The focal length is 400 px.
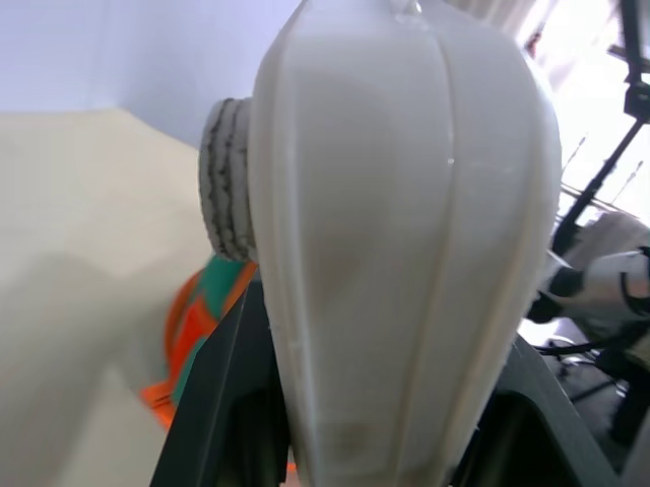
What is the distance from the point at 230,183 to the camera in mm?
63

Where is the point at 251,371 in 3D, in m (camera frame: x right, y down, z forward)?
(-0.011, 0.019, 0.061)

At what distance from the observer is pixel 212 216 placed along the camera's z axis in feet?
0.210

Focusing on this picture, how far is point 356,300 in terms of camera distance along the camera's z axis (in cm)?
5.6

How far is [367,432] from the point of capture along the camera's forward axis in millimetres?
59

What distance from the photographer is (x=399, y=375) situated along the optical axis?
0.057 m

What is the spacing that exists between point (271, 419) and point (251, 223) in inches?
1.19

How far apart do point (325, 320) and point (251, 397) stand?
0.016 meters

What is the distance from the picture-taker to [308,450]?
0.061 metres

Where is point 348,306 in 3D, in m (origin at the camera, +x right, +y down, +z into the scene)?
(0.003, 0.009, 0.056)

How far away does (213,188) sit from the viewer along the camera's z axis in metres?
0.063

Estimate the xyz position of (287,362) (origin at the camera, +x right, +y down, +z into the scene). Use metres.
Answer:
(-0.005, 0.017, 0.057)

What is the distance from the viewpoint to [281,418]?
0.062 metres

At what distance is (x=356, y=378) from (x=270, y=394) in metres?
0.013

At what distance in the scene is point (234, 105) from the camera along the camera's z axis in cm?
6.6

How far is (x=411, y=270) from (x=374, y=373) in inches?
0.62
